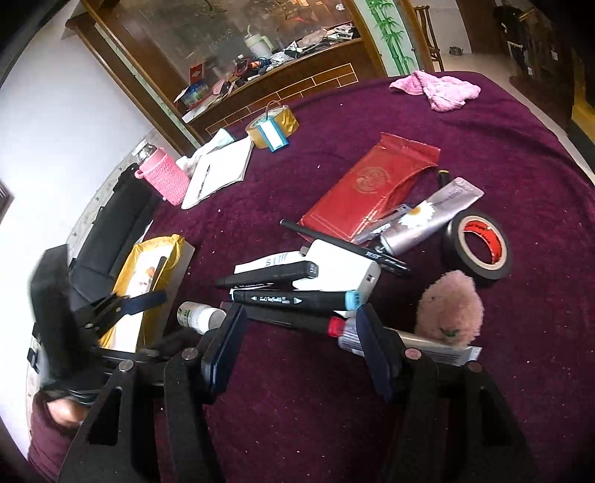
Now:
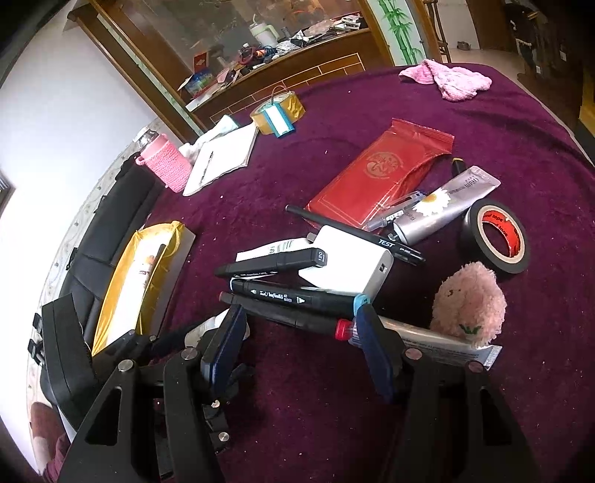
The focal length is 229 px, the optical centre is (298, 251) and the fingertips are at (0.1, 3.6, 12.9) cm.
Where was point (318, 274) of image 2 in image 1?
[310, 284]
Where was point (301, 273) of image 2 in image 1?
[295, 284]
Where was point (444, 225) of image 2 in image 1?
[428, 236]
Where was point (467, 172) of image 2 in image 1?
[451, 184]
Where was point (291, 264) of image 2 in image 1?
[285, 276]
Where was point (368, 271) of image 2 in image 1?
[357, 281]
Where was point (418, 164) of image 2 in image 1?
[405, 178]
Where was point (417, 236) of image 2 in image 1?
[403, 247]
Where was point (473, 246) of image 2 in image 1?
[454, 255]
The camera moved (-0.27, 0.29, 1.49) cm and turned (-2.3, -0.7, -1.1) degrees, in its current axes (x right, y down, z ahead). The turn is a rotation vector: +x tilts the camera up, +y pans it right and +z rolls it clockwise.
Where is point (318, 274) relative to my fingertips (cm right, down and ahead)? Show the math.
In image 1: (310, 284)
Lens distortion: small
Corrected for the turn = (310, 284) rotated by (2.3, 0.7, 1.1) degrees = (312, 275)
Parallax in x = 312 - 318 = -6 px, too small to triangulate
Estimated depth ~ 16.2 cm
Right of the camera = (x - centre x) * depth / focal length = (318 - 298) * 16.2 / 229 = 1.4 cm
Down from the camera = (y - centre y) * depth / focal length = (274 - 251) * 16.2 / 229 = 1.6 cm
Offset = (right, down, depth) - fingertips = (1.4, 1.6, 16.2) - (0.1, 3.6, 12.9) = (1.3, -2.0, 3.3) cm
Between the fingers? no
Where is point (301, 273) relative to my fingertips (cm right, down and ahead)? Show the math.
In image 1: (295, 284)
Lens distortion: small
Corrected for the turn = (295, 284) rotated by (2.3, 0.7, 1.1) degrees = (297, 275)
Parallax in x = 297 - 301 = -4 px, too small to triangulate
Estimated depth ~ 17.2 cm
Right of the camera = (x - centre x) * depth / focal length = (301 - 298) * 17.2 / 229 = 0.2 cm
Down from the camera = (y - centre y) * depth / focal length = (273 - 251) * 17.2 / 229 = 1.7 cm
Offset = (right, down, depth) - fingertips = (0.2, 1.7, 17.2) - (0.1, 3.6, 12.9) = (0.1, -1.9, 4.3) cm
Between the fingers? no
